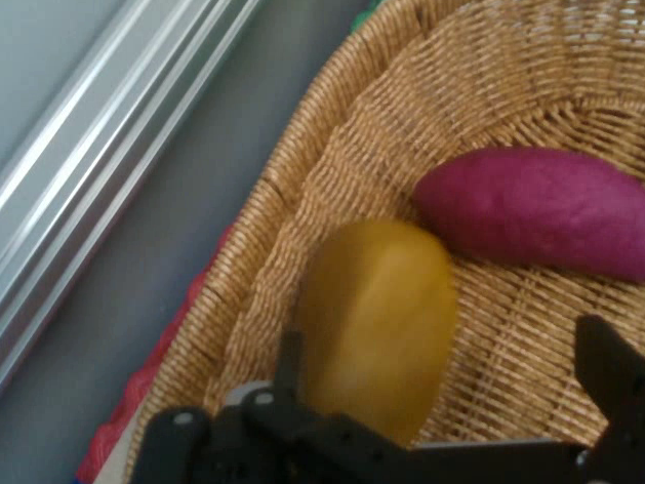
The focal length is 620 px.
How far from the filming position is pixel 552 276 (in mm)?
268

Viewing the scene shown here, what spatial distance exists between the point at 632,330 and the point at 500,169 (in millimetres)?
87

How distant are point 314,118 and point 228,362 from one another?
103mm

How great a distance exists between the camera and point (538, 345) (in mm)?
261

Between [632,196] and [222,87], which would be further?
[222,87]

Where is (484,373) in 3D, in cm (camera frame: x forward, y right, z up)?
(26.2, 6.8, -5.6)

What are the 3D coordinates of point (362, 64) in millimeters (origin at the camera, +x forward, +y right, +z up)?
(263, 17, 75)

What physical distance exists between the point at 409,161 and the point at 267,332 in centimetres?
10.3

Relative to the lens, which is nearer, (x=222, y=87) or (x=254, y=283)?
(x=254, y=283)

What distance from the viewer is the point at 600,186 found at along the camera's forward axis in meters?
0.23

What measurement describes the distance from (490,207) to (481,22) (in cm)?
9.3

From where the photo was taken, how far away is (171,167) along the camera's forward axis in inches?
13.32

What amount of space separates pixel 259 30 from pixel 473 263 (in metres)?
0.18

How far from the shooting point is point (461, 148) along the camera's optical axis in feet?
0.96

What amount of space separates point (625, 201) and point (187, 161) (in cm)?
21.7

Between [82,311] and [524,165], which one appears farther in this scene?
[82,311]

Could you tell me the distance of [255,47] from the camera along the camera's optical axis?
351 millimetres

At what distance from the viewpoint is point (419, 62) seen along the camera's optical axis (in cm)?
27.9

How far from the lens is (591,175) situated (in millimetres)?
235

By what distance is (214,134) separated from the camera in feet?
1.13

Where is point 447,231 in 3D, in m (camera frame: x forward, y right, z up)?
(0.264, 0.053, 0.005)
